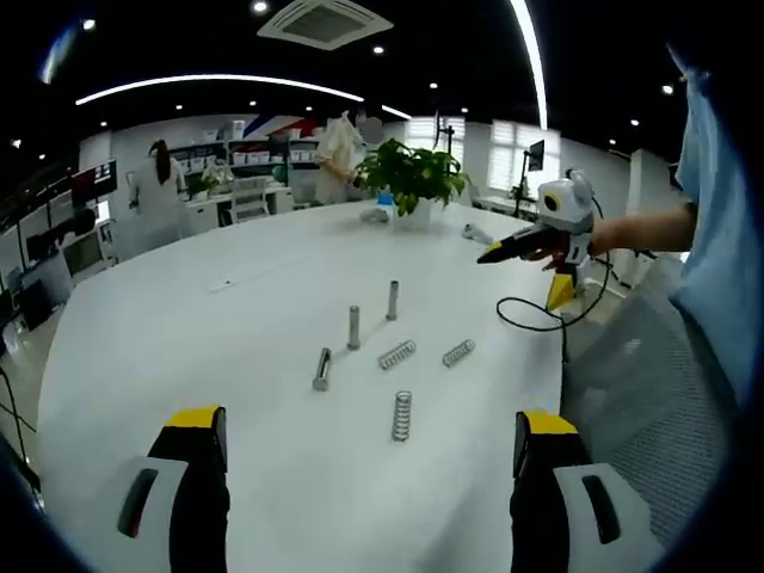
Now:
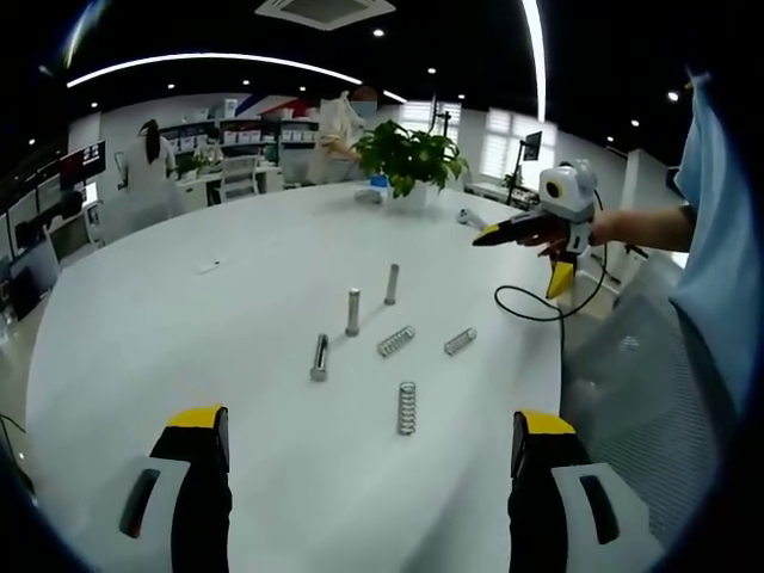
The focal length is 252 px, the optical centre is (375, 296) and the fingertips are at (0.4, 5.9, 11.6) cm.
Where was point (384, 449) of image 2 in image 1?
[380, 453]
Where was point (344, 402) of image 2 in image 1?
[343, 411]
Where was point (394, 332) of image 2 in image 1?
[395, 346]
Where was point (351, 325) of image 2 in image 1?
[352, 339]
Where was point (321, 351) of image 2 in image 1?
[323, 364]
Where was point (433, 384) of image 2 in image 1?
[431, 394]
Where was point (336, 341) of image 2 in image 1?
[338, 355]
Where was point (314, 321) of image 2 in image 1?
[317, 336]
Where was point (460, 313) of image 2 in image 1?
[461, 326]
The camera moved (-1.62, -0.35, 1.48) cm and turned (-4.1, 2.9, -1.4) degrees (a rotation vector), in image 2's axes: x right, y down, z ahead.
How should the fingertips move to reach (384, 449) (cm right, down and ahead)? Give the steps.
Same point in image 1: (380, 453)
Lens distortion: too large to triangulate
Depth ≈ 17.6 cm
Right of the camera ≈ 0.8 cm
Down from the camera ≈ 12.3 cm
Offset = (right, down, depth) - fingertips = (0.8, 12.3, 17.6) - (0.4, 5.9, 11.6) = (0.4, 6.4, 6.0) cm
Between the fingers? no
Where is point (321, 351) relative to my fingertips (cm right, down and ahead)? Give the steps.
Same point in image 1: (323, 364)
Lens distortion: too large to triangulate
Depth ≈ 25.5 cm
Right of the camera ≈ -5.6 cm
Down from the camera ≈ 5.8 cm
Offset = (right, down, depth) - fingertips = (-5.6, 5.8, 25.5) - (0.4, 5.9, 11.6) = (-6.0, -0.1, 13.9) cm
Between the fingers? no
